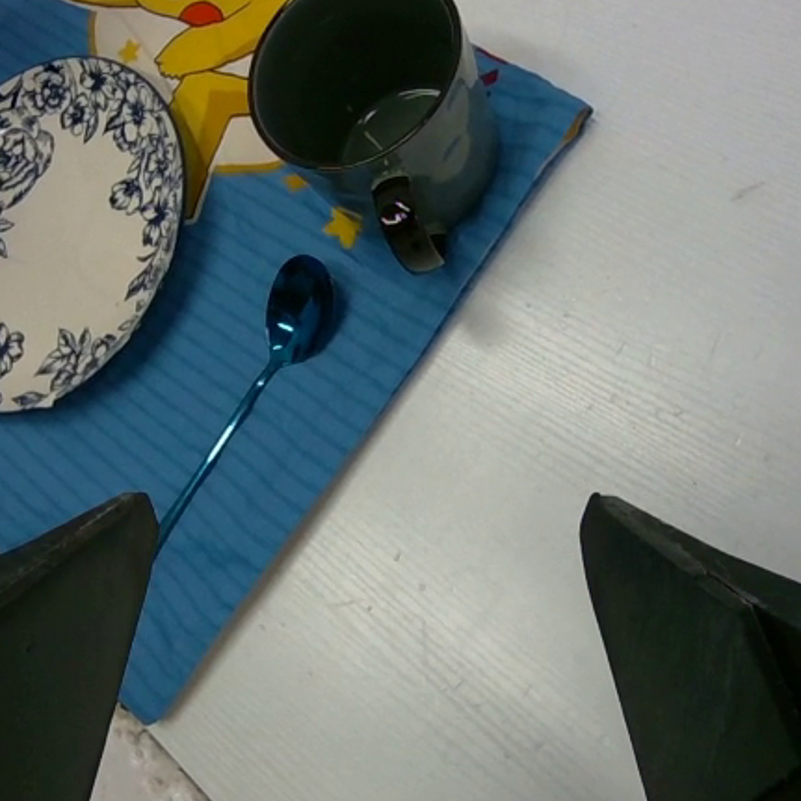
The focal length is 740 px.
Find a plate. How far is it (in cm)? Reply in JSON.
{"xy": [41, 231], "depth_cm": 43.3}
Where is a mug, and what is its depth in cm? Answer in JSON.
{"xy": [367, 91], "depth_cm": 35.1}
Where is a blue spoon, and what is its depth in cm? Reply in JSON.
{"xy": [302, 290], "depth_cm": 33.5}
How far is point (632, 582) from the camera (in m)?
0.118
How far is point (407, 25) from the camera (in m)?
0.308
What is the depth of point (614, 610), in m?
0.126
